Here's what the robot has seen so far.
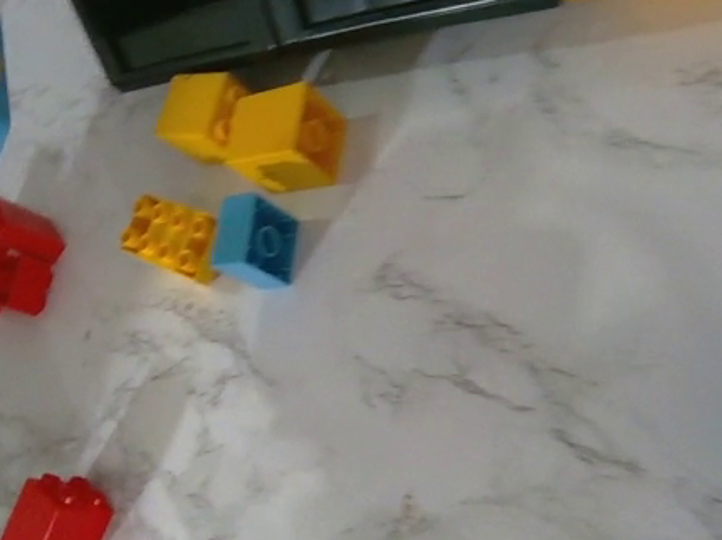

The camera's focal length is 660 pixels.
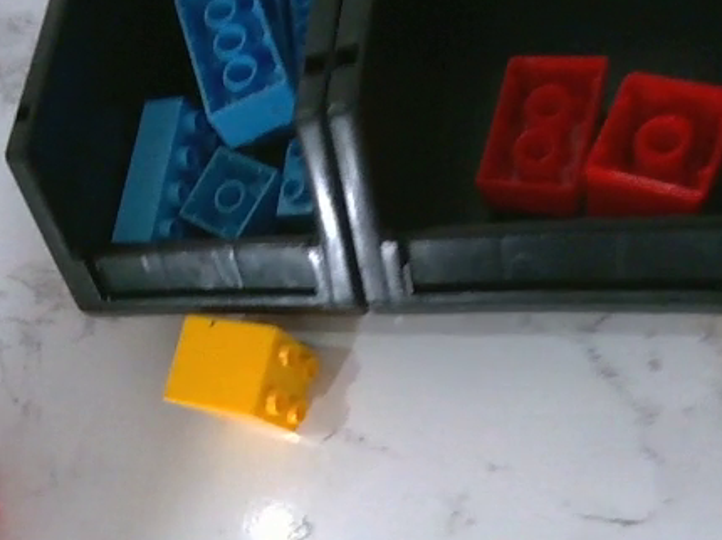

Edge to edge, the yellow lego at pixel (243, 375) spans 3.3 cm.
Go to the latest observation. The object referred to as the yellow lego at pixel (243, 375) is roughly 5.1 cm long.
